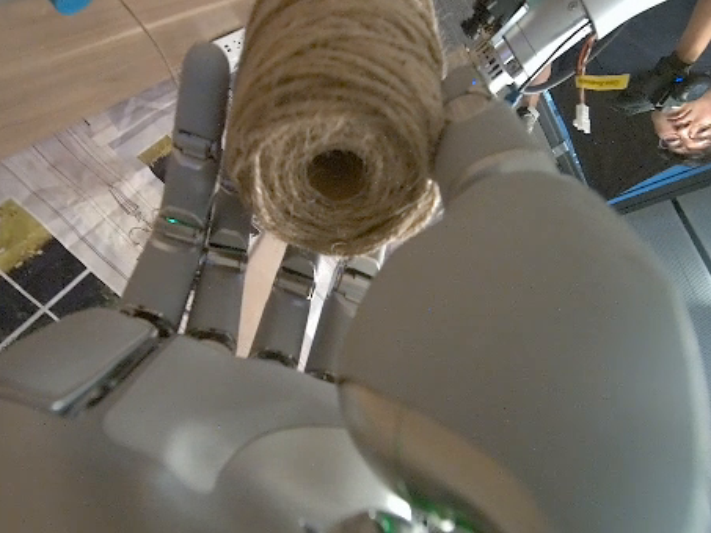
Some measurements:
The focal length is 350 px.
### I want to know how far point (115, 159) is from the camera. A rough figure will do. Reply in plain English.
Measured from the camera, point (115, 159) is 53cm away.

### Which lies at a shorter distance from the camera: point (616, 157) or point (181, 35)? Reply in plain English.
Looking at point (616, 157) and point (181, 35), what sits nearer the lens is point (181, 35).

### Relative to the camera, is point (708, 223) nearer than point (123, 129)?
no

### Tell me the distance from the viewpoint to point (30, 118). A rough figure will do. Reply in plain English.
The photo places point (30, 118) at a depth of 39cm.

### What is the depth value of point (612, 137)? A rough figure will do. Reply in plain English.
The z-distance from the camera to point (612, 137) is 174cm.

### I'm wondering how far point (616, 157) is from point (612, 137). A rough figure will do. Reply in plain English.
Point (612, 137) and point (616, 157) sit about 10cm from each other.

